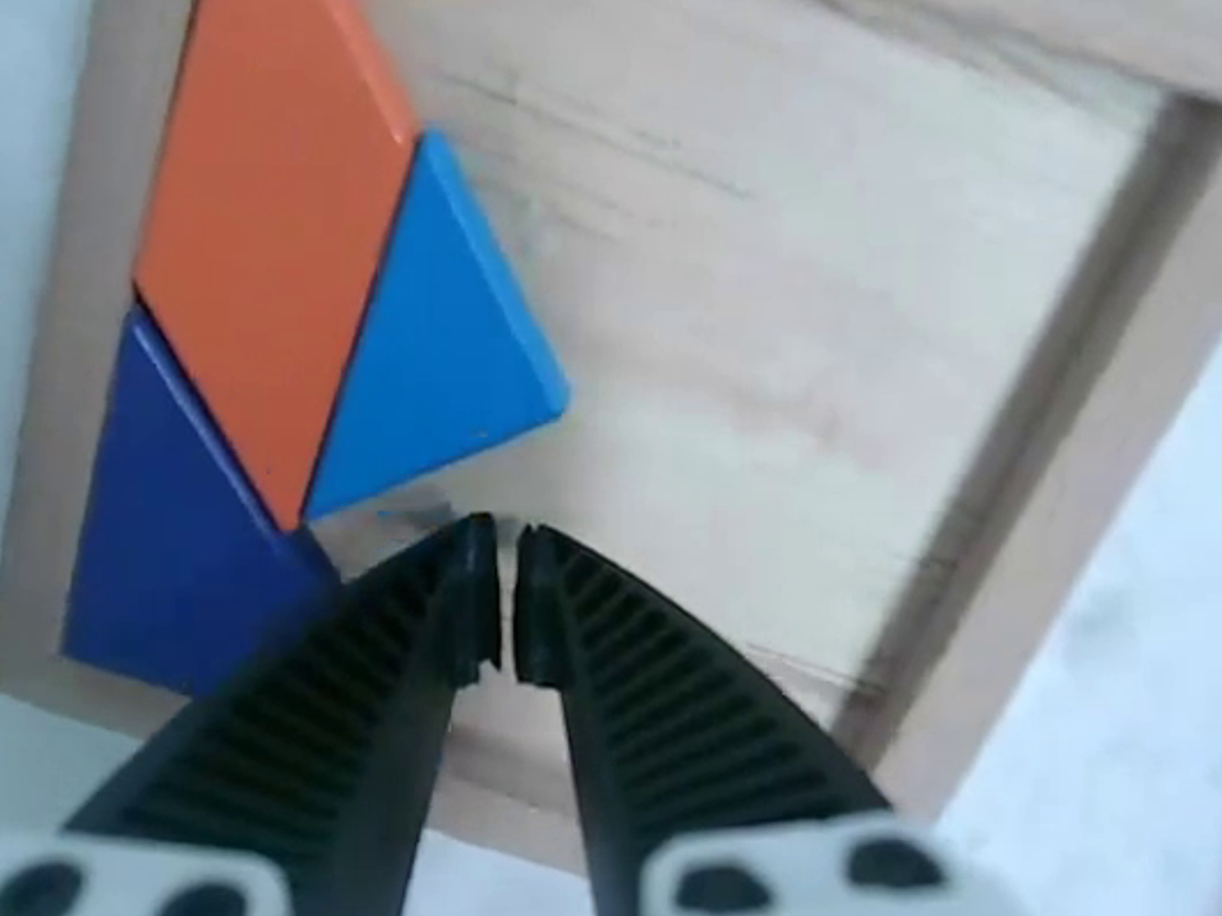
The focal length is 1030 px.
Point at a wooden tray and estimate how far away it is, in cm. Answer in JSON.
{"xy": [1144, 447], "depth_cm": 11.5}
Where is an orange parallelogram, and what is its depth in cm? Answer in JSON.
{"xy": [272, 196], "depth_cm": 11.2}
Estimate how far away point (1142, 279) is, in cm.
11.0
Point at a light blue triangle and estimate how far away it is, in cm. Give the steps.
Location: (436, 344)
Edge pixels: (364, 322), (566, 386)
Size in pixels = √((566 − 364)² + (386 − 322)²) = 212 px
Physical size ≈ 2.4 cm
Depth = focal length × physical size ÷ size in pixels = 1030 × 2.4 ÷ 212 = 11.7 cm
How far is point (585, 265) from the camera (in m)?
0.118
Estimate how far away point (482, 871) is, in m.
0.148
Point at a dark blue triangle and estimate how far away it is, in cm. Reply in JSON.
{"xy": [180, 542], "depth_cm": 12.7}
